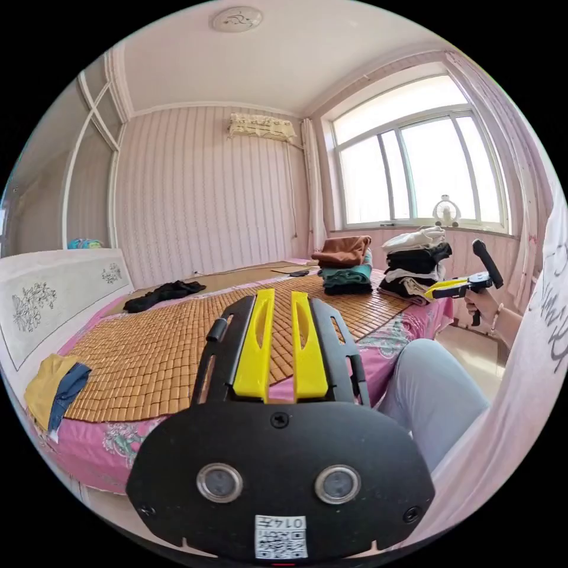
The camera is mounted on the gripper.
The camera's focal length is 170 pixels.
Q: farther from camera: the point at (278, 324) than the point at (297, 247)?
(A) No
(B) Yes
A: (A) No
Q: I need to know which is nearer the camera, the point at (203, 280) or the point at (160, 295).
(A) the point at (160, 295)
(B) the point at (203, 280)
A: (A) the point at (160, 295)
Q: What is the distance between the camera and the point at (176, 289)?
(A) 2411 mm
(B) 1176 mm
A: (B) 1176 mm
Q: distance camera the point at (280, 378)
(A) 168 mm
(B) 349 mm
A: (B) 349 mm
